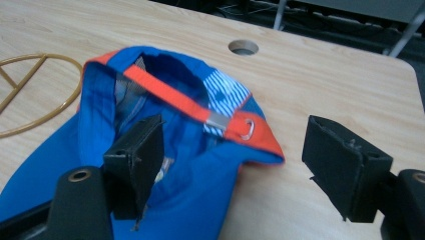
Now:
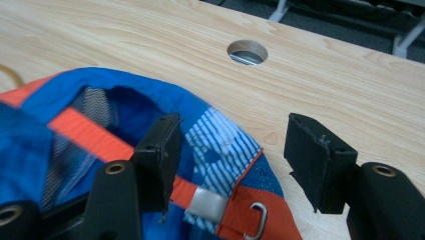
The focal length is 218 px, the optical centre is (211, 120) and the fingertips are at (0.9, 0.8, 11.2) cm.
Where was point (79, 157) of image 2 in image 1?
[134, 101]
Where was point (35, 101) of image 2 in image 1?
[114, 60]
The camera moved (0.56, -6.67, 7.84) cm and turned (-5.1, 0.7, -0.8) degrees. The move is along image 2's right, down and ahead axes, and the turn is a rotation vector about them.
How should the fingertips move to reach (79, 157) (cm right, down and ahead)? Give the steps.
In image 1: (134, 101)
Lens distortion: small
Corrected for the turn = (134, 101) rotated by (5.1, -0.7, 0.8) degrees = (130, 80)
Shift in y = 80 − 157 = -77 px
Pixels from centre = 80 − 120 = -40 px
Depth = (focal length × move down − pixels from centre × move ahead) / shift = (218 × (-6.67) − (-40) × 7.84) / (-77) = (-1454.06 − (-313.6)) / (-77) = -1140.46 / (-77) = 14.8 cm
Right of the camera = (x − centre x) × depth / focal length = (79 − 211) × 14.8 / 218 = -9.0 cm
Down from the camera = (y − centre y) × depth / focal length = (157 − 120) × 14.8 / 218 = 2.5 cm
From the fingertips = (right, down, depth) − fingertips = (-9.0, 2.5, 14.8) − (0.9, 0.8, 11.2) = (-9.9, 1.7, 3.6) cm
Would the fingertips close on that exact spot? no
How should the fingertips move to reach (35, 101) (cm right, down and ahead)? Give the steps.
In image 1: (114, 60)
Lens distortion: small
Corrected for the turn = (114, 60) rotated by (5.1, -0.7, 0.8) degrees = (109, 37)
Shift in x = 109 − 35 = 74 px
Pixels from centre = 109 − 211 = -102 px
Depth = (focal length × move right − pixels from centre × move ahead) / shift = (218 × 0.56 − (-102) × 7.84) / 74 = (122.08 − (-799.68)) / 74 = 921.76 / 74 = 12.5 cm
Right of the camera = (x − centre x) × depth / focal length = (35 − 211) × 12.5 / 218 = -10.1 cm
Down from the camera = (y − centre y) × depth / focal length = (101 − 120) × 12.5 / 218 = -1.1 cm
From the fingertips = (right, down, depth) − fingertips = (-10.1, -1.1, 12.5) − (0.9, 0.8, 11.2) = (-11.0, -1.9, 1.3) cm
Would the fingertips close on that exact spot? no
